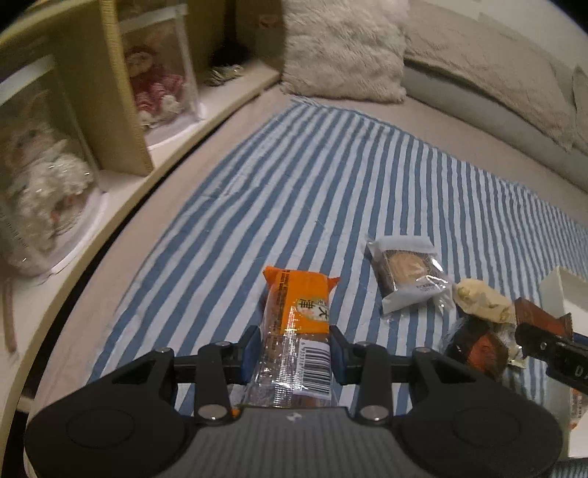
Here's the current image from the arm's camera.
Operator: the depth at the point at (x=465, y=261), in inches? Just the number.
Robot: 12.5
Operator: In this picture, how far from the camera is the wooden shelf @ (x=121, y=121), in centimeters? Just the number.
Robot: 24.2
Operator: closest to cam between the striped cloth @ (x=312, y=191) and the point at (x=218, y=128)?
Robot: striped cloth @ (x=312, y=191)
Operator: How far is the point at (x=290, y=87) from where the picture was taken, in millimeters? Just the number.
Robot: 522
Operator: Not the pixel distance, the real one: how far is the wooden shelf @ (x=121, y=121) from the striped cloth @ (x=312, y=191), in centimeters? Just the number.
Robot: 25.4
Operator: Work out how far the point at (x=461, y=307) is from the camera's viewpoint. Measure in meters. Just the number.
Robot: 0.270
